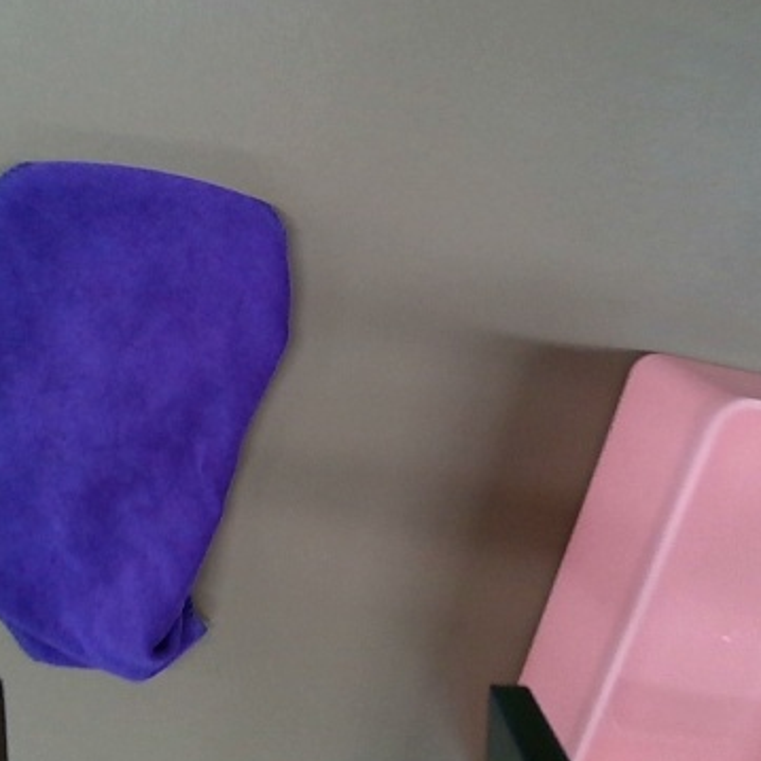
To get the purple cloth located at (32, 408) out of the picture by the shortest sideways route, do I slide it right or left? left
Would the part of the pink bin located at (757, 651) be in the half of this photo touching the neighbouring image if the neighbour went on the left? no
